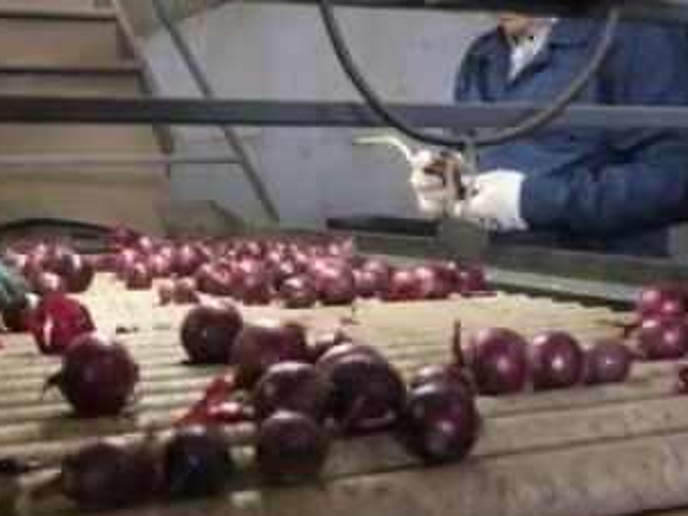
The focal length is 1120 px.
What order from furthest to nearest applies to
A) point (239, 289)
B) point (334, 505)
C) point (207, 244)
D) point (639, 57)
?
point (207, 244) > point (639, 57) > point (239, 289) > point (334, 505)

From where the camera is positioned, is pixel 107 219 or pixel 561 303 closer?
pixel 561 303

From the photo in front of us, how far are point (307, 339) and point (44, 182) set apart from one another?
113 inches

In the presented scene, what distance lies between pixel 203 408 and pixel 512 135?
51 cm

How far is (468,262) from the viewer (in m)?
2.99

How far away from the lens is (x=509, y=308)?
7.73 ft

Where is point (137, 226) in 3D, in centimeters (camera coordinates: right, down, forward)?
(-81, -12, 435)

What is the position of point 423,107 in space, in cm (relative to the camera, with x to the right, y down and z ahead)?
(10, -20, 149)

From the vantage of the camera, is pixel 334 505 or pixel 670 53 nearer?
pixel 334 505

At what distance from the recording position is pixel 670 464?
1.21 meters

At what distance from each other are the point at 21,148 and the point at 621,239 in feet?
7.63

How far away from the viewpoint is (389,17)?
7414mm

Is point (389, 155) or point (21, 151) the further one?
point (389, 155)

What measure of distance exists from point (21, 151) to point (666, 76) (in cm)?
248

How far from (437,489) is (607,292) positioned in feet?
4.91

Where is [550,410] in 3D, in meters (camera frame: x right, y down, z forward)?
(0.25, 0.18, 1.41)

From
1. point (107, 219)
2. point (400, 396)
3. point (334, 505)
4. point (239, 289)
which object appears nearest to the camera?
point (334, 505)

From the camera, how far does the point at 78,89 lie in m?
4.51

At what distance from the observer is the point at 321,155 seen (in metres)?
7.98

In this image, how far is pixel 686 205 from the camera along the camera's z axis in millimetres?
2976

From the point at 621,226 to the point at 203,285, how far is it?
46.2 inches

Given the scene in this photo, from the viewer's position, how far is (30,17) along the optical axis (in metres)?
4.72

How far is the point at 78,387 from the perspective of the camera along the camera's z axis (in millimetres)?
1323
